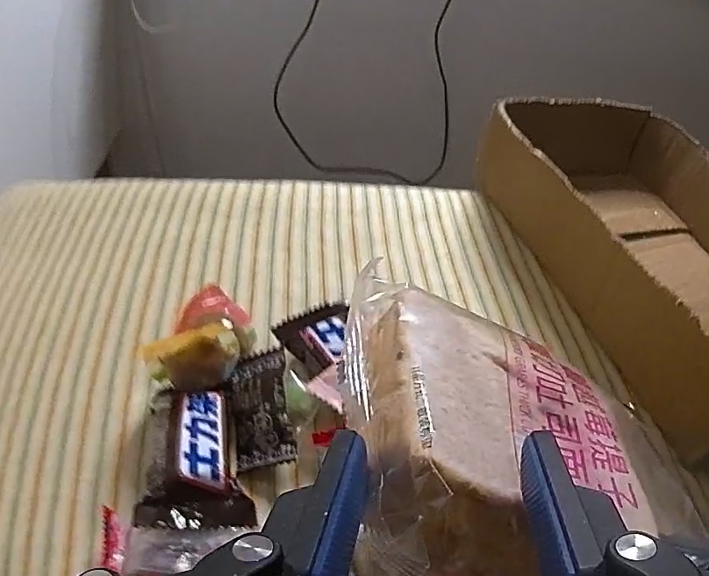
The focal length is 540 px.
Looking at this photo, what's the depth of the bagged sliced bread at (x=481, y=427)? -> 4.5 inches
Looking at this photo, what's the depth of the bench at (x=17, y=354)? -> 8.8 inches
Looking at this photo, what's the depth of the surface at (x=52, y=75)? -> 15.9 inches
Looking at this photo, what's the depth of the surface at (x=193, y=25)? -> 20.9 inches
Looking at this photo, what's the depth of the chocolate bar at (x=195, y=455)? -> 6.7 inches
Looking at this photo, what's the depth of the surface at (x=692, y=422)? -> 8.1 inches
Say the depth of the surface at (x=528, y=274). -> 11.9 inches
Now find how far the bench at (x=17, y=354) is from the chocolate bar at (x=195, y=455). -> 4.9 inches
